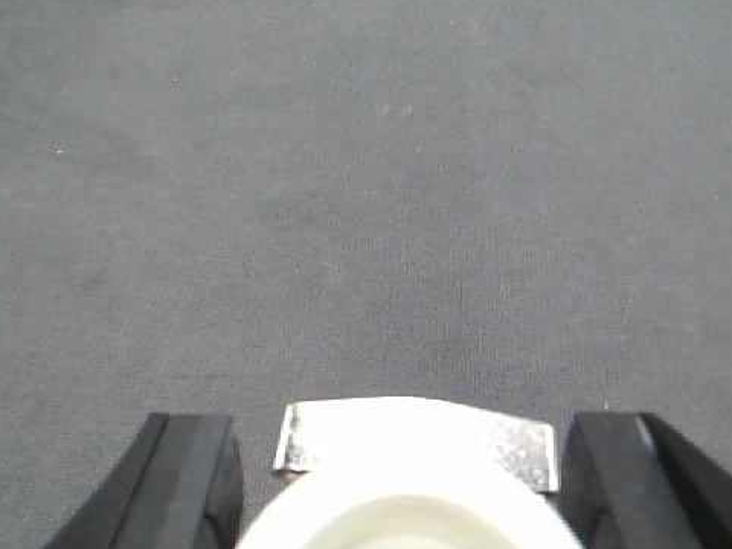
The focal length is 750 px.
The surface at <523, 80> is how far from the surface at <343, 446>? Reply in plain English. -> A string stretched from the surface at <343, 446> to the surface at <523, 80> would measure 538 mm.
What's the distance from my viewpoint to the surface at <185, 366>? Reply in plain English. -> Seen from the camera, the surface at <185, 366> lies at a depth of 420 mm.
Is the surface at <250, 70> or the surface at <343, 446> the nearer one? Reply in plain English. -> Depth-wise, of the surface at <250, 70> and the surface at <343, 446>, the nearer is the surface at <343, 446>.
